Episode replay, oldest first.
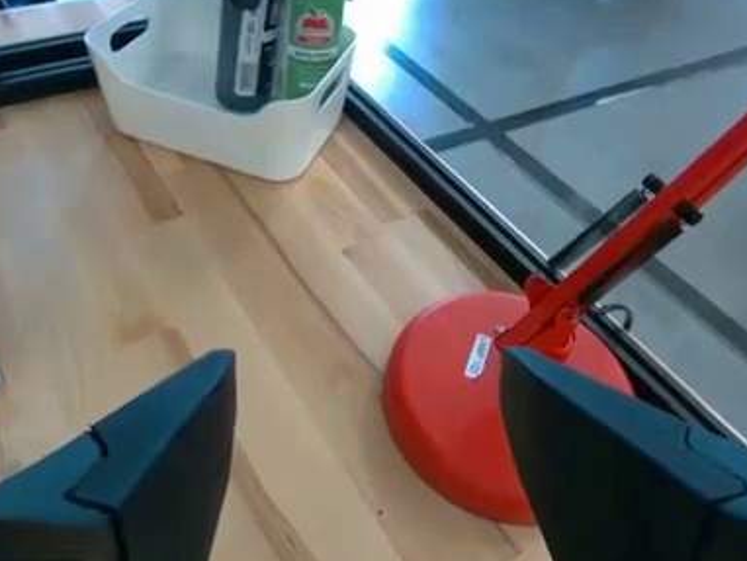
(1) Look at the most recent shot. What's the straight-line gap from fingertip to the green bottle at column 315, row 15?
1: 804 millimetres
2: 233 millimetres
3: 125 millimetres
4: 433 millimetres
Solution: 4
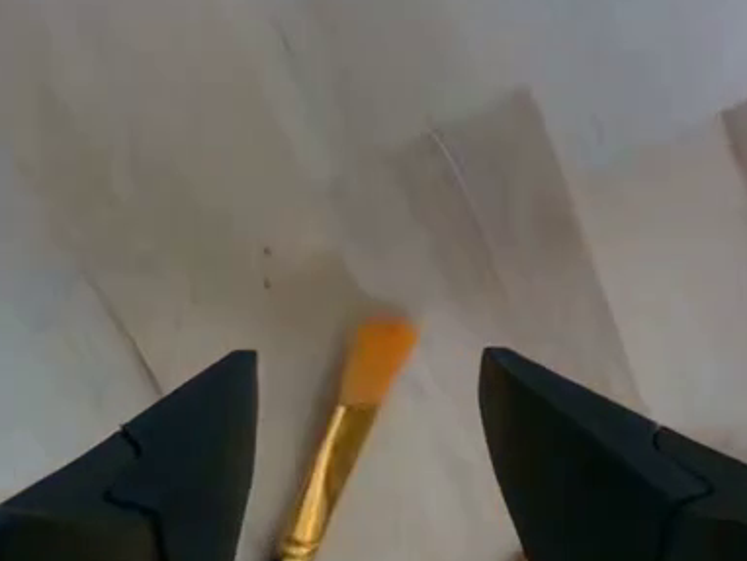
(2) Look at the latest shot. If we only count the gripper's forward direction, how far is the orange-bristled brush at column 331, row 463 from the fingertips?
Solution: 14 millimetres
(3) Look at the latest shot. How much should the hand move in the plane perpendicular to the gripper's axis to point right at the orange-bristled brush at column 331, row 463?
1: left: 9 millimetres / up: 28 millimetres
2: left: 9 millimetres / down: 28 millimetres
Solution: 2
